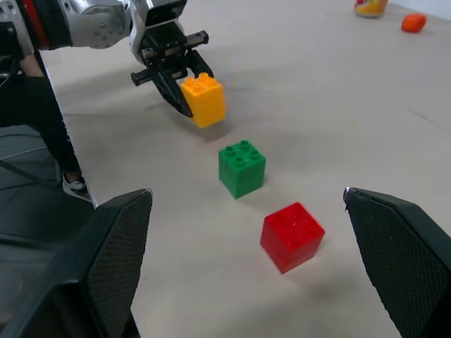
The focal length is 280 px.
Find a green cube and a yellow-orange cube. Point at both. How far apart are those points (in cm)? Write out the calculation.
Green cube: pixel (242, 169), depth ≈ 22.9 cm
Yellow-orange cube: pixel (202, 100), depth ≈ 26.1 cm
Offset in the image plane ≈ 7.3 cm
Depth offset = 26.1 − 22.9 = 3.2 cm
Total distance = √(offset in the image plane² + depth offset²) = √(7.3² + 3.2²) = 8.0 cm
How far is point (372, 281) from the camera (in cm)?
8.5
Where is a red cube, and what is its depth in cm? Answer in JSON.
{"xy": [290, 234], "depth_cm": 18.5}
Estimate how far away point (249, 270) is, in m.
0.203
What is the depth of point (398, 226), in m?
0.071
